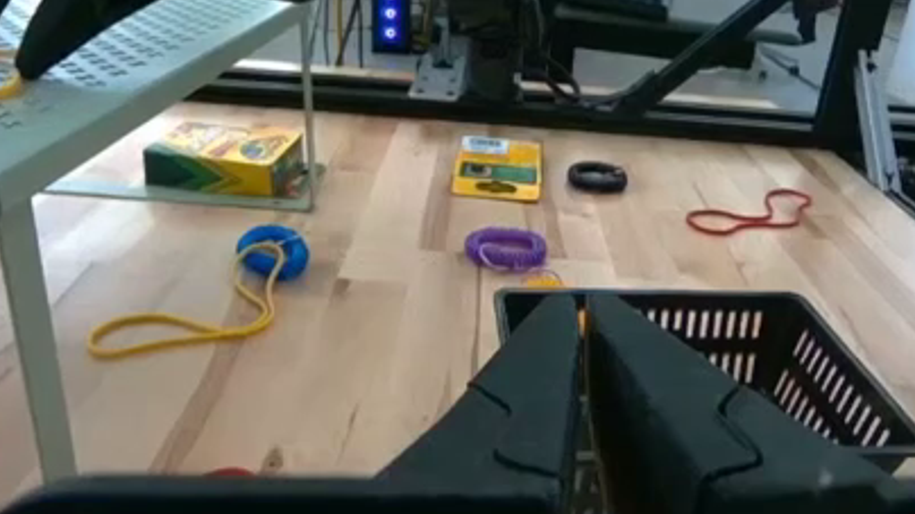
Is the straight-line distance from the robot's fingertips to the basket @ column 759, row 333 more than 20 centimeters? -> yes
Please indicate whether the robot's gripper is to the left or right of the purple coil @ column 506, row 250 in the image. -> right
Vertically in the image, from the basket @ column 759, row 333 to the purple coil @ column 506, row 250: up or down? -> up
